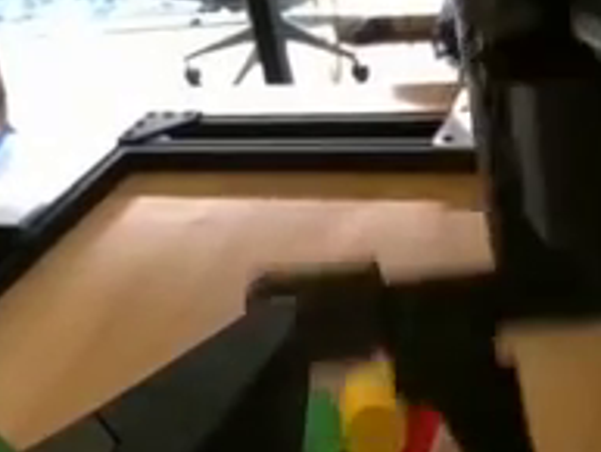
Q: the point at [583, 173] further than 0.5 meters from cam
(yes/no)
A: no
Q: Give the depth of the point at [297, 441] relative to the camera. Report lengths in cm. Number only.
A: 9.7
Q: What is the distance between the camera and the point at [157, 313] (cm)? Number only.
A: 69.6
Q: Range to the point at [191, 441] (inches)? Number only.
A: 2.7
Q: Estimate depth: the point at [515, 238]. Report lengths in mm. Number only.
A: 245
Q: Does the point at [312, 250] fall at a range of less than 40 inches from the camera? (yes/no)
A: yes
